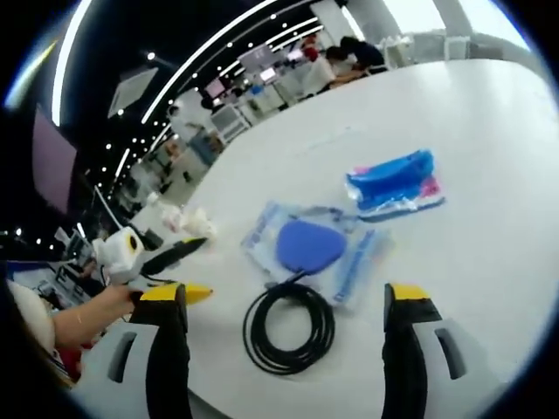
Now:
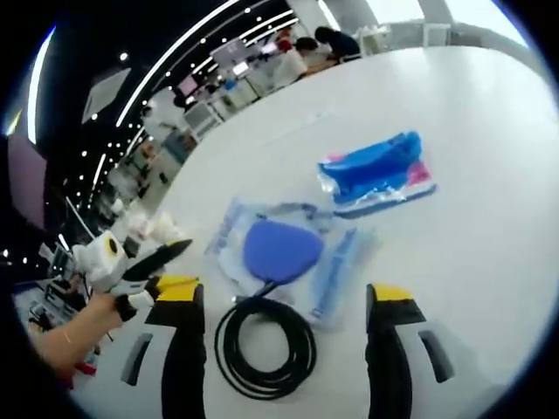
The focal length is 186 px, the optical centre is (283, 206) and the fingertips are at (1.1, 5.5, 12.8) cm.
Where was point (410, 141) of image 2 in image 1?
[424, 159]
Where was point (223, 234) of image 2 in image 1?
[258, 230]
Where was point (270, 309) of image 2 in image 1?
[299, 293]
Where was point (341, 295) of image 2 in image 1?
[360, 283]
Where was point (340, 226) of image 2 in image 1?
[361, 228]
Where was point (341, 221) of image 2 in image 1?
[363, 224]
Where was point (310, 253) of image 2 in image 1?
[335, 249]
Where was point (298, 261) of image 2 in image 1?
[324, 255]
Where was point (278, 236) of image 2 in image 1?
[307, 233]
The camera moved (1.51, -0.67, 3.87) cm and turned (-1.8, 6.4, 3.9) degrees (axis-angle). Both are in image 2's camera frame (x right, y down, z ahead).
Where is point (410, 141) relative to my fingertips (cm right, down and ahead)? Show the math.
Same point in image 1: (424, 159)
Lens distortion: too large to triangulate
Estimated depth ≈ 16.3 cm
Right of the camera ≈ 14.2 cm
Down from the camera ≈ -7.2 cm
Offset = (right, down, depth) − fingertips = (14.2, -7.2, 16.3) − (1.1, 5.5, 12.8) = (13.1, -12.7, 3.5) cm
If I closed now, would that point be between the fingertips? no
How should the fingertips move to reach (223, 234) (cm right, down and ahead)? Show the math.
Same point in image 1: (258, 230)
Lens distortion: too large to triangulate
Estimated depth ≈ 26.6 cm
Right of the camera ≈ -9.0 cm
Down from the camera ≈ 4.2 cm
Offset = (right, down, depth) − fingertips = (-9.0, 4.2, 26.6) − (1.1, 5.5, 12.8) = (-10.1, -1.3, 13.8) cm
If I closed now, would that point be between the fingertips? no
